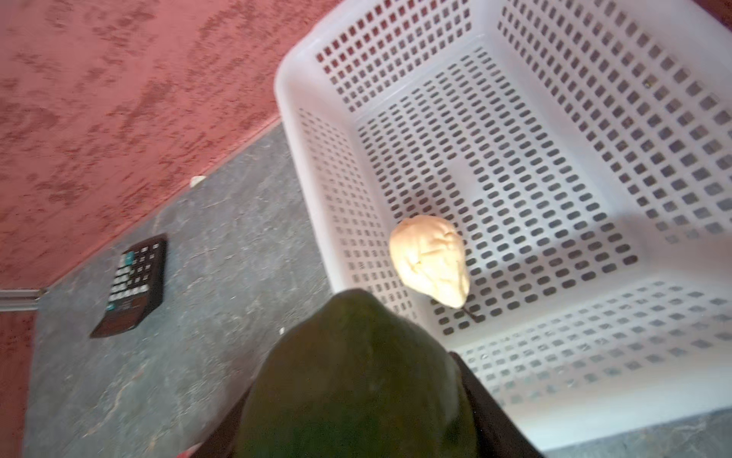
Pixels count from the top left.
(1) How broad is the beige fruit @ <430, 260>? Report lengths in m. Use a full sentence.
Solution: To fit around the beige fruit @ <430, 260>, the fingers should spread 0.060 m.
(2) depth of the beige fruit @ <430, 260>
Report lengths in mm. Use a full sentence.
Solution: Along the camera's viewing axis, the beige fruit @ <430, 260> is 211 mm out.
